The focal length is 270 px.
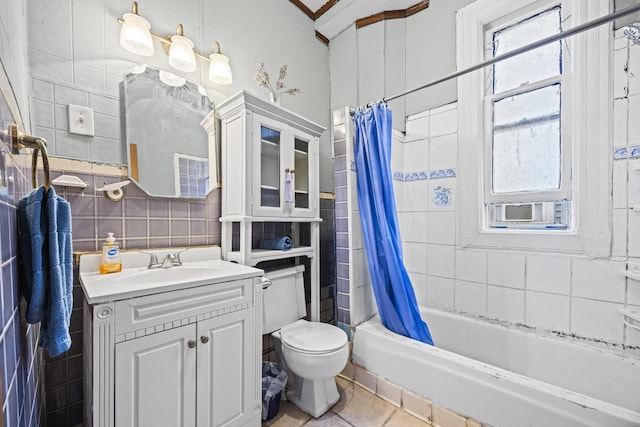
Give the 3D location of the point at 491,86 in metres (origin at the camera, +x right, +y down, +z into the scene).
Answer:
(1.24, -0.92, 1.94)

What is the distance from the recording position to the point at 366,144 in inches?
70.3

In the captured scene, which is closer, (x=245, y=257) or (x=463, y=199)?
(x=245, y=257)

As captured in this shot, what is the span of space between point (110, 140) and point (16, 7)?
0.53 metres

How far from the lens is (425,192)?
2.15m

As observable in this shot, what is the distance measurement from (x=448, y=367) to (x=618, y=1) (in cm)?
219

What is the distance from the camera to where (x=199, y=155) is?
161 cm

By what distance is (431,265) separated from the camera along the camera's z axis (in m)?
2.12

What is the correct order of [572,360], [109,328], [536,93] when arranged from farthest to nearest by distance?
[536,93] → [572,360] → [109,328]

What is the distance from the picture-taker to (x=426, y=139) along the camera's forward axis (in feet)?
7.03

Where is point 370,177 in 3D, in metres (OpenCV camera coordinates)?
(0.34, -0.24, 1.78)

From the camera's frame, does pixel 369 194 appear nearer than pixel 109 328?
No

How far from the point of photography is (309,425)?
141cm

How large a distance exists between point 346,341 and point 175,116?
1.59 metres

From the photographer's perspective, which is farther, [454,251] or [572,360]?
[454,251]

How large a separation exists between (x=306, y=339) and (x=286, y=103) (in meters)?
1.71

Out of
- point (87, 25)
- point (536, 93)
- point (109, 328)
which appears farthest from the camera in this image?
point (536, 93)

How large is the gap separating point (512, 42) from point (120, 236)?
2.76 m

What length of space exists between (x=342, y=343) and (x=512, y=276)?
1225mm

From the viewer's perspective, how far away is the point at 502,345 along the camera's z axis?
1729 mm

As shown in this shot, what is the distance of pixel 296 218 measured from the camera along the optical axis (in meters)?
1.78

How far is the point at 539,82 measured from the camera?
1.73 meters

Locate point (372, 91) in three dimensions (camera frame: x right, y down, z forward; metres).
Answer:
(0.45, -1.04, 2.28)
